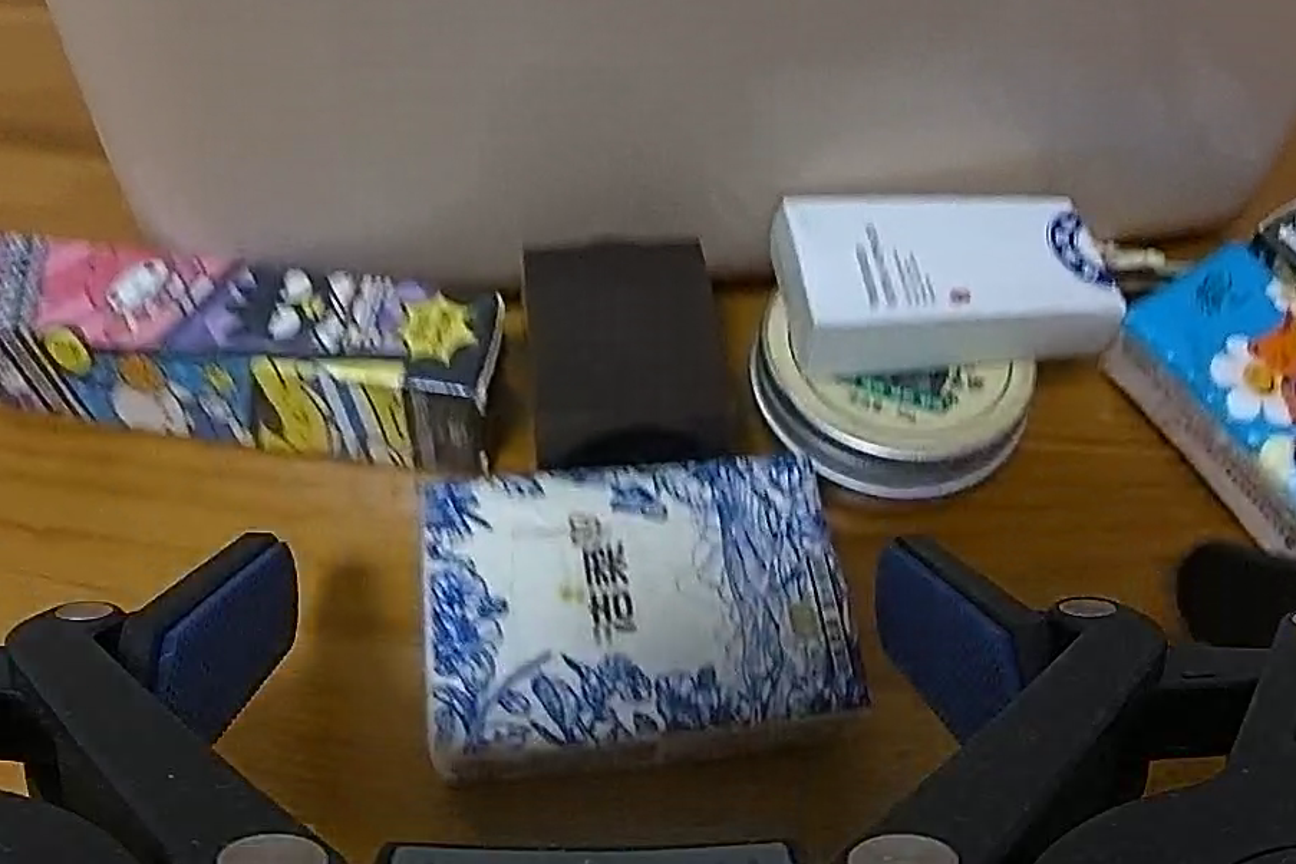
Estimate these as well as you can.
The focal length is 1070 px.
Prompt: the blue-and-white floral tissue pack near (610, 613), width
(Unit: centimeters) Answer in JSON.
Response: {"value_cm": 6.3}

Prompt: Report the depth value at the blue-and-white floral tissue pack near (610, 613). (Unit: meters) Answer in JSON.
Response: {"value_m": 0.151}

